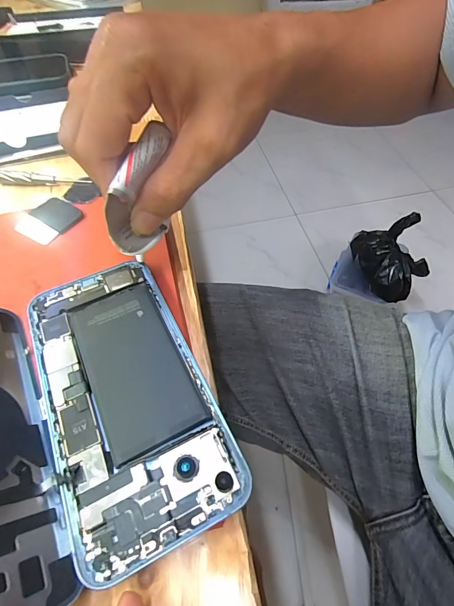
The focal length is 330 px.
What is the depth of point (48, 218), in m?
0.258
